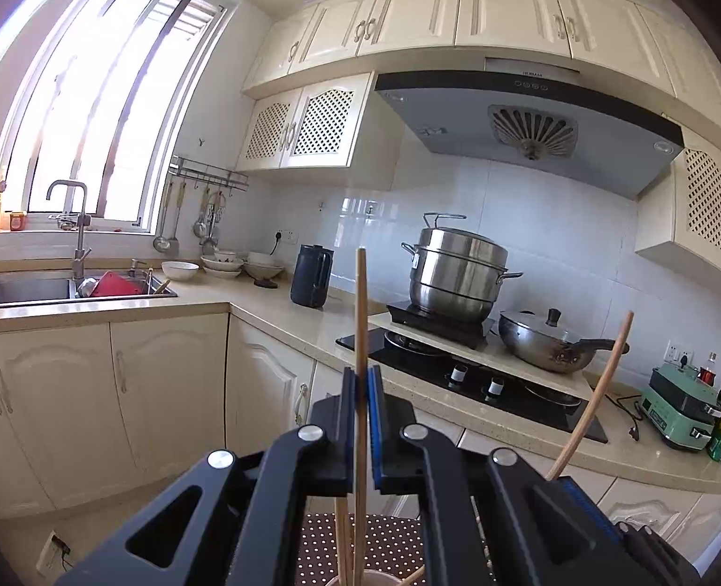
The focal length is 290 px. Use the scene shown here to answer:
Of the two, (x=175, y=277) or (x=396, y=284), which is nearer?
(x=175, y=277)

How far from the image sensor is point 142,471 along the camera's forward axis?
2.218 feet

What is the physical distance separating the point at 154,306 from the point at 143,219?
0.705 metres

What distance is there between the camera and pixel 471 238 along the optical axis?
0.730m

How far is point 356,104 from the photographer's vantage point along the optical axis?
0.949m

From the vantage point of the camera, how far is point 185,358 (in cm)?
80.9

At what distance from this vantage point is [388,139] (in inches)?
43.88

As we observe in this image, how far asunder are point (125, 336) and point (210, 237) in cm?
84.4

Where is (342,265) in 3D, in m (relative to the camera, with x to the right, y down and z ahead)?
(-0.086, -0.135, 1.414)

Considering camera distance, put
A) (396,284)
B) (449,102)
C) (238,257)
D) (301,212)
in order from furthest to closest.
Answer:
(301,212)
(238,257)
(396,284)
(449,102)

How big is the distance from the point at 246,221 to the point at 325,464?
1624 mm

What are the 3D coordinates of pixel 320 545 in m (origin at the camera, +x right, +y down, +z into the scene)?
(-0.051, 0.320, 0.261)

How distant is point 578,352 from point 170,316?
3.613ft

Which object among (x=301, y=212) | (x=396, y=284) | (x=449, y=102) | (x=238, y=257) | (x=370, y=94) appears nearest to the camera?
(x=449, y=102)

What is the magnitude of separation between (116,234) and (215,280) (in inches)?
21.12

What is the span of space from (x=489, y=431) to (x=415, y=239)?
87.5 centimetres

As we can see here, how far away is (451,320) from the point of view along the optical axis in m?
0.759

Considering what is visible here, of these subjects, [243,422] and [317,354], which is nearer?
[317,354]

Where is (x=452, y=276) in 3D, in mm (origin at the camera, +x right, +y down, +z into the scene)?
(244, -44, 743)

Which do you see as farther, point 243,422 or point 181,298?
point 243,422

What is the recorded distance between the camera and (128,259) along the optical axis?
3.106ft

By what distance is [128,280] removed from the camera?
0.857 metres

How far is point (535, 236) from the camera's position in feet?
3.089
